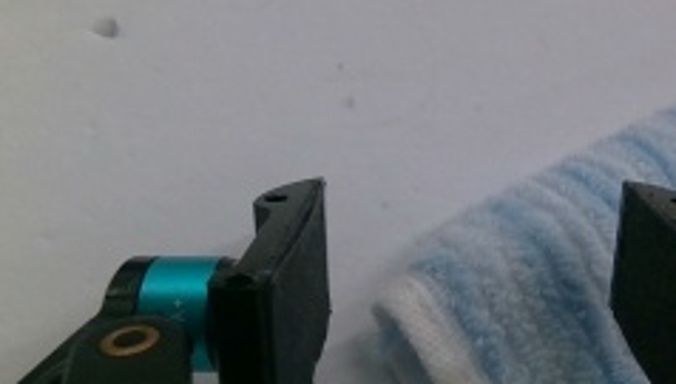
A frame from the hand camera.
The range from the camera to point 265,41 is 156 millimeters.
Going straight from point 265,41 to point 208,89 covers 22 millimeters.
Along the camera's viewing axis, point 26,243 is 116 millimeters out.
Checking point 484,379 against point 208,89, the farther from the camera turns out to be point 208,89.
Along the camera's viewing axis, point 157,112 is 138 millimeters out.
